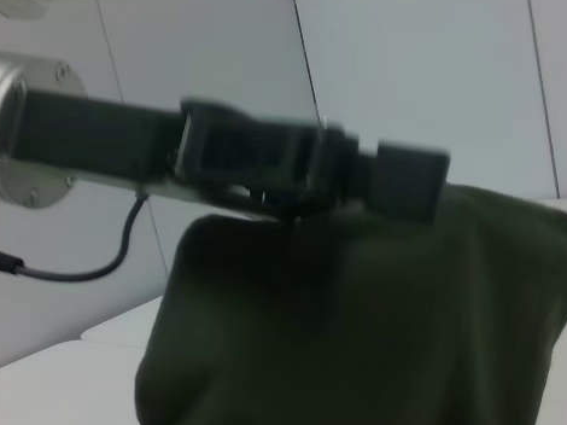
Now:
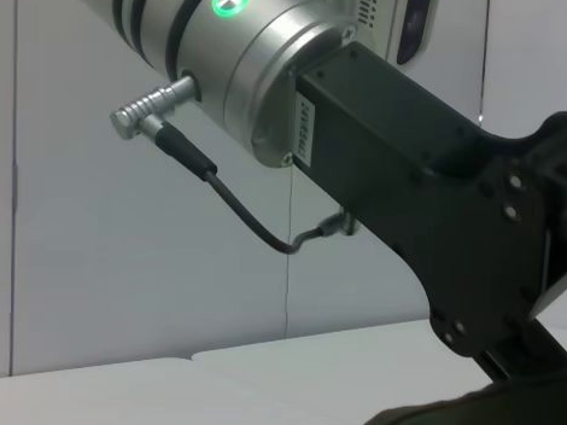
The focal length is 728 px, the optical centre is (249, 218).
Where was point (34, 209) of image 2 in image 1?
out of view
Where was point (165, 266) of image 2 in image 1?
[32, 260]
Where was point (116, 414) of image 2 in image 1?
[9, 414]
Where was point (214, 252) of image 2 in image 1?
[77, 233]
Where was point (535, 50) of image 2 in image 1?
out of view
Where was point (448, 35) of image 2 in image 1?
out of view
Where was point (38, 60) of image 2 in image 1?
out of view
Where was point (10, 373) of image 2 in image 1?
out of view
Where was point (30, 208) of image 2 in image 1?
out of view
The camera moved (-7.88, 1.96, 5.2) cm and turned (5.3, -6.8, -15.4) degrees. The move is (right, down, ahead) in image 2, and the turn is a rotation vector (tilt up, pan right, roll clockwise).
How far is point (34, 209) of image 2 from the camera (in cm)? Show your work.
In image 1: out of view, so can't triangulate
Depth ≈ 80.2 cm
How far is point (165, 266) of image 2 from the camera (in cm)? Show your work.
In image 1: (32, 260)
Lens distortion: small
With the camera's turn undone = (32, 260) rotated by (-5.3, 6.8, 15.4) degrees = (109, 279)
Shift in x = 109 - 165 = -56 px
Pixels from centre = 109 - 249 = -140 px
Depth = (focal length * move right - pixels from centre * move ahead) / shift = (728 * (-7.88) - (-140) * 5.2) / (-56) = (-5736.64 - (-728)) / (-56) = -5008.64 / (-56) = 89.4 cm
